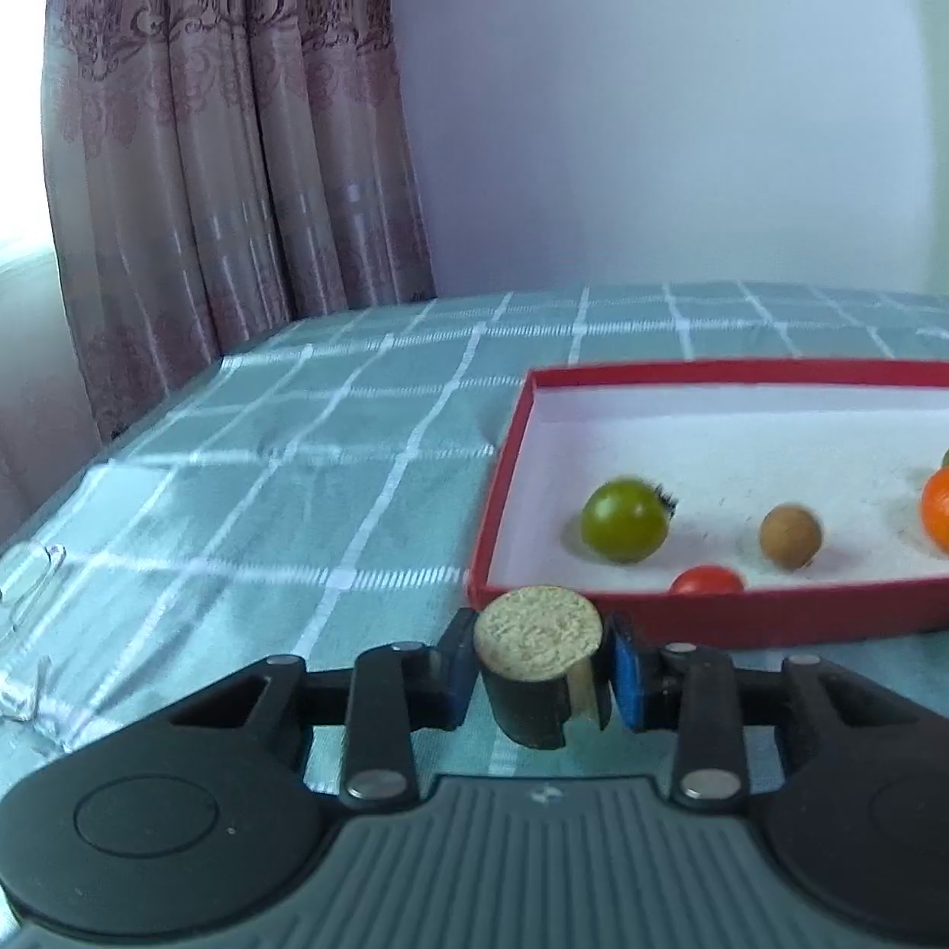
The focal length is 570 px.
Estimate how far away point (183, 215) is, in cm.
67.8
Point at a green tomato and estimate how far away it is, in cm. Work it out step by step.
Pixel: (627, 514)
Edges: (588, 500), (665, 539)
Span in pixels = √((665 − 588)² + (539 − 500)²) = 86 px
True span ≈ 3.4 cm
Depth = focal length × true span ÷ span in pixels = 570 × 3.4 ÷ 86 = 22.5 cm
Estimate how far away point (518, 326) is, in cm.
51.2
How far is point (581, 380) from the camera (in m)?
0.331
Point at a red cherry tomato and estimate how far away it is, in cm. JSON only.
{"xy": [695, 573], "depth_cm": 18.9}
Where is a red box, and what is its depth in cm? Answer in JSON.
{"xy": [737, 436], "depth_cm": 30.5}
